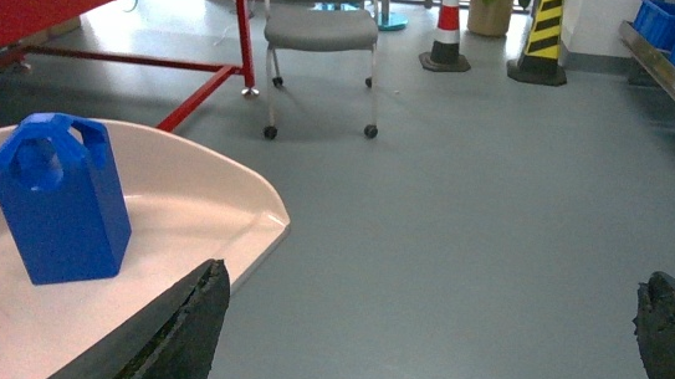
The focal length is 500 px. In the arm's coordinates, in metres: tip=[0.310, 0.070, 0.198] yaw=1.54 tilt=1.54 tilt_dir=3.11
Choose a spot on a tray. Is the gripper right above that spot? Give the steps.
Tray: pixel (167, 216)
Where the gripper would land: below the image
Error right in the image ≈ -0.150 m
Error up in the image ≈ 0.174 m
Image right, in the arm's axes = (cos(yaw), sin(yaw)) = (cos(1.54), sin(1.54)) = (0.031, 1.000)
Image up, in the arm's axes = (-sin(yaw), cos(yaw)) = (-1.000, 0.031)
Move = error right · image right + error up · image up = -0.150 · (0.031, 1.000) + 0.174 · (-1.000, 0.031) = (-0.179, -0.145) m
New position = tip + move = (0.310, 0.070) + (-0.179, -0.145) = (0.131, -0.075) m
Distance to move = √((-0.179)² + (-0.145)²) = 0.230 m
Lined up (within 0.02 m)? 0.230 ≥ 0.02, so no
